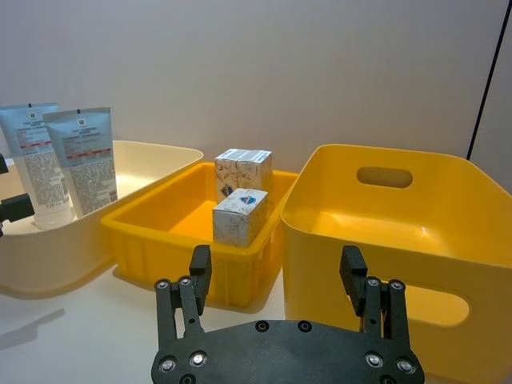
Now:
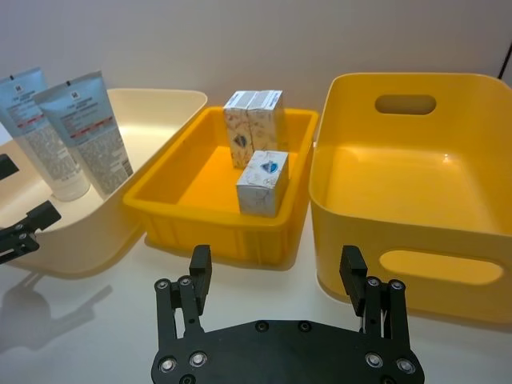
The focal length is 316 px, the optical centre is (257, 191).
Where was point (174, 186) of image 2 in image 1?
[156, 223]
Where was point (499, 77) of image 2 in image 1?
[467, 160]
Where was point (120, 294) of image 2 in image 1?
[72, 318]
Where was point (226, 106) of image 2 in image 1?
[218, 157]
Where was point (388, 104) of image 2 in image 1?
[368, 175]
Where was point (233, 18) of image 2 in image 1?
[236, 90]
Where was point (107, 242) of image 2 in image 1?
[74, 261]
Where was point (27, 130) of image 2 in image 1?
[28, 151]
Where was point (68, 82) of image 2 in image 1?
[78, 110]
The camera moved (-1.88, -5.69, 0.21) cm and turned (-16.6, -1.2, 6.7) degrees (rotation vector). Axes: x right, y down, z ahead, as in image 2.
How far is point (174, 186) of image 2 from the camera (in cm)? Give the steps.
Match in image 1: (156, 223)
Lens distortion: small
Corrected for the turn = (156, 223) rotated by (16.6, 1.2, -6.7) degrees = (162, 142)
Disparity in y = 142 − 186 = -44 px
Pixels from centre = 142 − 191 = -49 px
Depth = (focal length × move down − pixels from centre × move ahead) / disparity = (316 × (-5.69) − (-49) × 0.21) / (-44) = (-1798.04 − (-10.29)) / (-44) = -1787.75 / (-44) = 40.6 cm
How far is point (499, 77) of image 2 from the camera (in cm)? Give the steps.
Match in image 1: (467, 160)
Lens distortion: small
Corrected for the turn = (467, 160) rotated by (16.6, 1.2, -6.7) degrees = (485, 33)
Disparity in y = 33 − 77 = -44 px
Pixels from centre = 33 − 191 = -158 px
Depth = (focal length × move down − pixels from centre × move ahead) / disparity = (316 × (-5.69) − (-158) × 0.21) / (-44) = (-1798.04 − (-33.18)) / (-44) = -1764.86 / (-44) = 40.1 cm
